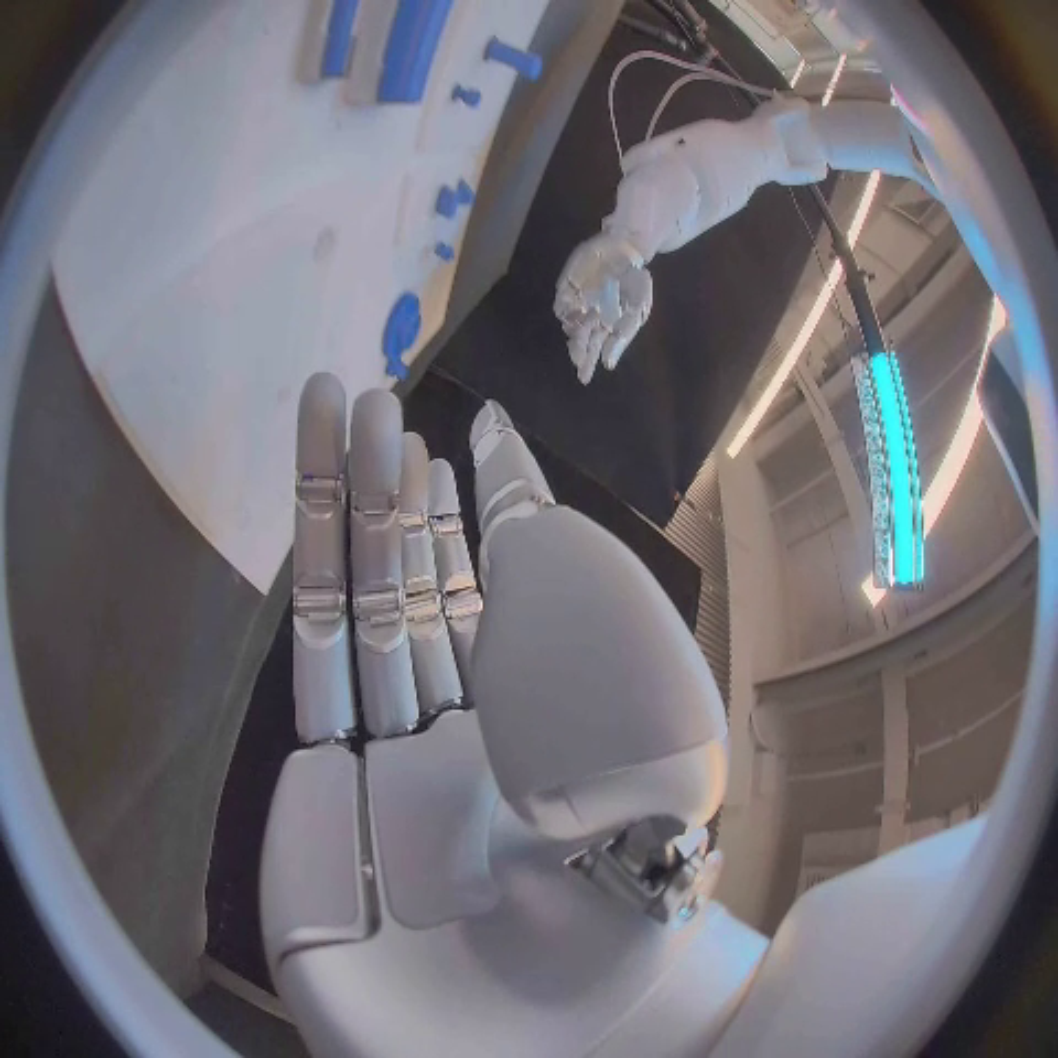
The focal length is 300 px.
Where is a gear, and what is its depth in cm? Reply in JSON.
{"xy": [400, 336], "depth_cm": 26.5}
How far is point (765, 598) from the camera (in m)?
1.794
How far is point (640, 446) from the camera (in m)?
1.107
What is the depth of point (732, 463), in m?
2.043
